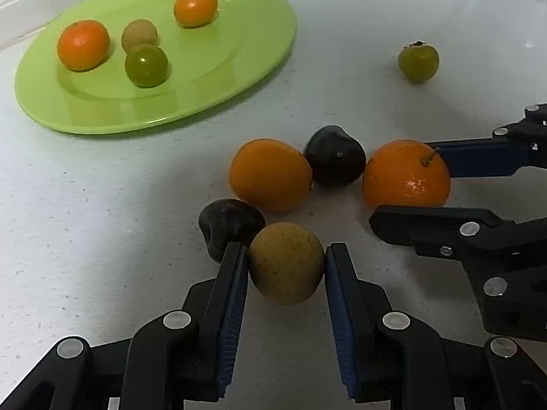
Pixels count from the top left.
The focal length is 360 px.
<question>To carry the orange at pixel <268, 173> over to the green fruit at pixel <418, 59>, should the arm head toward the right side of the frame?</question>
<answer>Yes.</answer>
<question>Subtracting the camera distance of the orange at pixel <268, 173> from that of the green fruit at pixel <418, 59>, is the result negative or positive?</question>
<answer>Positive.</answer>
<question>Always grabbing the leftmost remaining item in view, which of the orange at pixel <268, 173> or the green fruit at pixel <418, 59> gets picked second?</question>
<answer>The green fruit.</answer>
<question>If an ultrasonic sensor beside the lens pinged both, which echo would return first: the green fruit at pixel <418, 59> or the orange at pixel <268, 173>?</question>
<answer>The orange.</answer>
